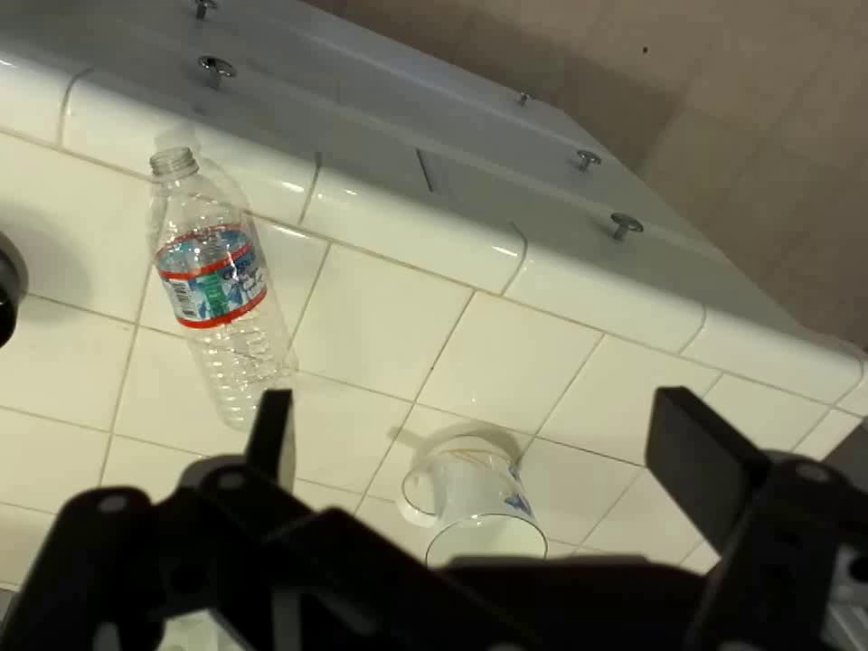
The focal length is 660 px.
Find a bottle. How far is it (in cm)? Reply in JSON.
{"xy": [204, 240], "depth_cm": 40.2}
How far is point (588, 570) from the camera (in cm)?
9.4
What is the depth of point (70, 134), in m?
0.412
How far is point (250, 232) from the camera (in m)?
0.434
